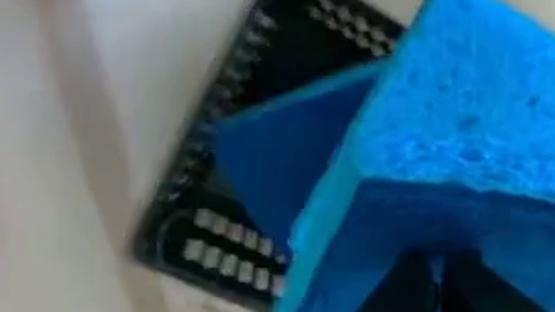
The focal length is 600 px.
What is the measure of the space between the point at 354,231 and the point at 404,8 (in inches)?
6.67

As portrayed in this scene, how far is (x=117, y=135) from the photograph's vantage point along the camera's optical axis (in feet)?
0.848

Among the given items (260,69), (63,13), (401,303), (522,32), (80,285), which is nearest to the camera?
(401,303)

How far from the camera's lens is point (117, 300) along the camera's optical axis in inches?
10.86

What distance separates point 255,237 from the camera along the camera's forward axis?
22.3cm

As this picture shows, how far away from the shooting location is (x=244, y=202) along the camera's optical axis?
22.0cm

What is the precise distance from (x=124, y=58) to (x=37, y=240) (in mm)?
85

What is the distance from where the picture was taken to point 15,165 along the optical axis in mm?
260

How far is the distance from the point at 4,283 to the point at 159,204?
0.107m

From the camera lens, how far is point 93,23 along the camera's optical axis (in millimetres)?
248

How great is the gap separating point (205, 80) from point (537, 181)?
18.1 cm

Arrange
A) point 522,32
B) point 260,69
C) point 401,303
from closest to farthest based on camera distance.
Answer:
point 401,303 < point 522,32 < point 260,69

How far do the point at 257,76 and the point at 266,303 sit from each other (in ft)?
0.271

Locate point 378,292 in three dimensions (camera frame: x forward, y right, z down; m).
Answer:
(0.085, 0.015, 0.020)

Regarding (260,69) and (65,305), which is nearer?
(260,69)

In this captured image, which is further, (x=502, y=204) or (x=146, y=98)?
(x=146, y=98)

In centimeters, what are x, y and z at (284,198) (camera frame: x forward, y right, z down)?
(22.0, 0.3, 1.5)

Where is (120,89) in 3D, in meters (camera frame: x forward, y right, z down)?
(0.254, -0.060, -0.026)

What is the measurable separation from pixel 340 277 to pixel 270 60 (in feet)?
0.382

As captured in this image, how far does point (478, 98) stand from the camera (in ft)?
0.536

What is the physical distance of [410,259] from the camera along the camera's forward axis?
0.099m

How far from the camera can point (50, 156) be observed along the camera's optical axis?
260mm

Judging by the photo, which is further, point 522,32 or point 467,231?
point 522,32
